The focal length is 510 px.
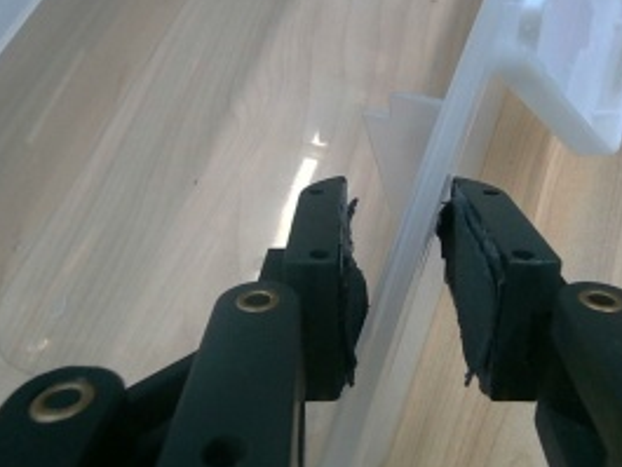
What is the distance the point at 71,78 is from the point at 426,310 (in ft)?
0.722

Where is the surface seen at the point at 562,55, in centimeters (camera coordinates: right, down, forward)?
(6.6, -4.7, 12.7)

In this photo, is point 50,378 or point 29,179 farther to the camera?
point 29,179

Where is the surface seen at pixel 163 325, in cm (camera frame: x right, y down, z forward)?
(-5.8, 3.6, 20.8)

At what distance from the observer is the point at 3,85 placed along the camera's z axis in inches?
11.35

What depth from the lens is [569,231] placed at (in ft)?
0.588

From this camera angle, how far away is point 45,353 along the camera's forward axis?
21.7cm

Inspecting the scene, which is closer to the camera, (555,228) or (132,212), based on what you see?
(555,228)

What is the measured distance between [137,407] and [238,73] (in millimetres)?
208

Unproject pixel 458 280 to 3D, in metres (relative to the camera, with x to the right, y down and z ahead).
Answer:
(0.029, 0.009, 0.097)

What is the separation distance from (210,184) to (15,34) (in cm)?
17.0

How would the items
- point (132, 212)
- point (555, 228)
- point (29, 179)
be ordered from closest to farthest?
point (555, 228), point (132, 212), point (29, 179)

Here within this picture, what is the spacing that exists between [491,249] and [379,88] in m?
0.160

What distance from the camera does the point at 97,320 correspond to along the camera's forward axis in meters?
0.216

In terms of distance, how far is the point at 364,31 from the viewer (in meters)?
0.241

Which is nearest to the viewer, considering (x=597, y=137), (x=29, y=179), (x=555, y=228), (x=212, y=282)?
(x=597, y=137)

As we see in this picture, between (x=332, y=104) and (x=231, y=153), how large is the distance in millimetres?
50

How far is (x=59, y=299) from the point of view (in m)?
0.225

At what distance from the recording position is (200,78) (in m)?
0.255

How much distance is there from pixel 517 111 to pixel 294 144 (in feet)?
0.314

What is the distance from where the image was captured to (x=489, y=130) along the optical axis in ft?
0.660

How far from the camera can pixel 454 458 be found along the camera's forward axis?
16.1cm

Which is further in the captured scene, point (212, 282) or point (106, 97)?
point (106, 97)
